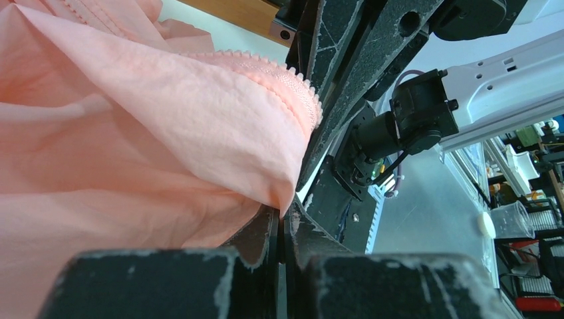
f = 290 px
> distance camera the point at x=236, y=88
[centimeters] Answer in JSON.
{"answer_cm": 9.5}
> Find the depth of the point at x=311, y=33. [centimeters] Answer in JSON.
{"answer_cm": 14.7}
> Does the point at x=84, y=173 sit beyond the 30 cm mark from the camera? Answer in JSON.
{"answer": false}
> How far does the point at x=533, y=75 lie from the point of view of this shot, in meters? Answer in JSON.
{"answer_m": 0.302}
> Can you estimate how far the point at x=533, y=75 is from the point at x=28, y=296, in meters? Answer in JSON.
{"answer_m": 0.448}
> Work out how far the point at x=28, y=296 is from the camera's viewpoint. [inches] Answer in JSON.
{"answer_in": 5.3}
